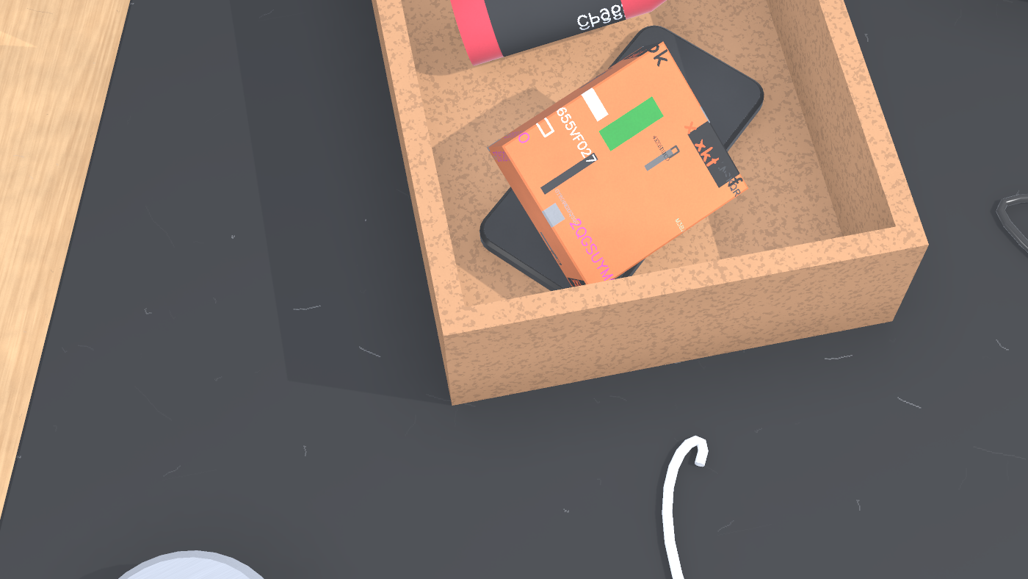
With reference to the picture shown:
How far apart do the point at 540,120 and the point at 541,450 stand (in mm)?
142

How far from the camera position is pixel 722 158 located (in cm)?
71.2

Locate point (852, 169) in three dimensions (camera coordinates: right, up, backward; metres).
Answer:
(0.147, 0.052, -0.713)

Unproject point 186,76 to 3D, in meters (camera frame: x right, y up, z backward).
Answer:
(-0.158, 0.103, -0.793)

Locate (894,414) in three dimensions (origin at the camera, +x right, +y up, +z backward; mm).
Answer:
(166, -54, -714)

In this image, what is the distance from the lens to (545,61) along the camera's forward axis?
2.594ft

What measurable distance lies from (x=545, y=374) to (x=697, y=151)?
0.117 meters

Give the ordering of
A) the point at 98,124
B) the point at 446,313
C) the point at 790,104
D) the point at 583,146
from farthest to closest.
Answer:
the point at 98,124 > the point at 790,104 > the point at 583,146 > the point at 446,313

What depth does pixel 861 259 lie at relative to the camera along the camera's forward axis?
2.182 ft

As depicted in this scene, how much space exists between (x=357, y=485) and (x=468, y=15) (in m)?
0.220

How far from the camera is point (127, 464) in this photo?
0.708m

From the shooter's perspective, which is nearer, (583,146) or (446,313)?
(446,313)

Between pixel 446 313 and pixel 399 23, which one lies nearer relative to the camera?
pixel 446 313

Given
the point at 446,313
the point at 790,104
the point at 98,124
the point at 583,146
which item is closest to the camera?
the point at 446,313

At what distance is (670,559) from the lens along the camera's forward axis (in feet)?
2.242

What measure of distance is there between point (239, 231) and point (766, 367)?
0.248m

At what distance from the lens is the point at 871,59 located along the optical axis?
793 mm

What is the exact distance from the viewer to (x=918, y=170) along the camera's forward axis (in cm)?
76.6

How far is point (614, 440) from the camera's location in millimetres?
710

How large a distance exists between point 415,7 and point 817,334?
0.253 metres

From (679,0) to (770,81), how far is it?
63mm

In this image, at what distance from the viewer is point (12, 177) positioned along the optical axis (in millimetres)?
1728
